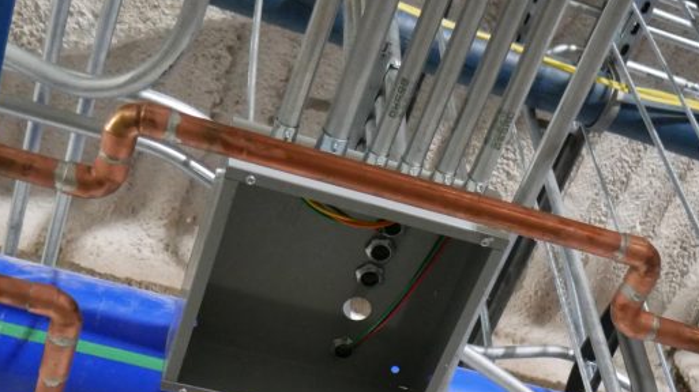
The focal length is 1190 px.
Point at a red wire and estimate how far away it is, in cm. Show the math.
Position in the image: (408, 291)
Endpoints: (357, 345), (448, 238)
Apparent size = √((448 − 357)² + (345 − 238)²) = 140 px
Real size ≈ 14.1 cm
Depth = focal length × real size / apparent size = 1190 × 14.1 / 140 = 119.8 cm
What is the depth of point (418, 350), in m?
1.29
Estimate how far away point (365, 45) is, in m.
1.15
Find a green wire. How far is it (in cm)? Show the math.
Position in the image: (405, 290)
Endpoints: (357, 345), (444, 238)
Apparent size = √((444 − 357)² + (345 − 238)²) = 138 px
Real size ≈ 14.0 cm
Depth = focal length × real size / apparent size = 1190 × 14.0 / 138 = 120.7 cm
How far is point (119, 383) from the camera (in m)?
1.45
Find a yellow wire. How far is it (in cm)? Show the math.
Position in the image: (345, 218)
Endpoints: (304, 202), (389, 225)
Apparent size = √((389 − 304)² + (225 − 202)²) = 88 px
Real size ≈ 8.6 cm
Depth = focal length × real size / apparent size = 1190 × 8.6 / 88 = 116.3 cm
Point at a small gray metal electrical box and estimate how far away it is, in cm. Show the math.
Position in the image: (309, 313)
Endpoints: (187, 300), (478, 305)
Apparent size = √((478 − 187)² + (305 − 300)²) = 291 px
Real size ≈ 30.6 cm
Depth = focal length × real size / apparent size = 1190 × 30.6 / 291 = 125.1 cm
